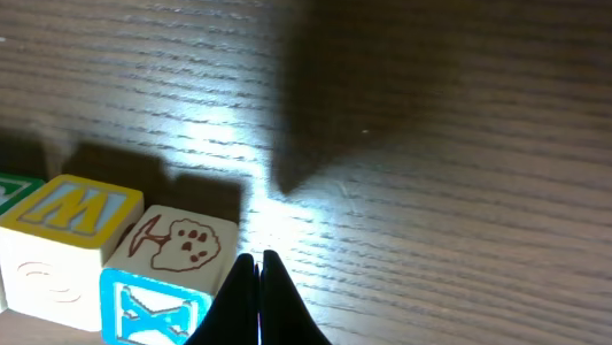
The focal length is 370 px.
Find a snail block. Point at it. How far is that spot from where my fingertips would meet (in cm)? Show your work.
Where the fingertips would meet: at (250, 283), depth ≈ 9.5 cm
Snail block: at (60, 232), depth ≈ 9.7 cm
Forward = object depth - fingertip depth = 9.7 - 9.5 = 0.2 cm
Right of the fingertips ≈ -5.0 cm
Down from the fingertips ≈ -1.2 cm
Total distance = sqrt(forward^2 + right^2 + down^2) = sqrt(0.2^2 + (-5.0)^2 + (-1.2)^2) = 5.1 cm
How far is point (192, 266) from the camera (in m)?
0.10
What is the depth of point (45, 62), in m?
0.11
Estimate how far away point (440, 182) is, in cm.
10.0
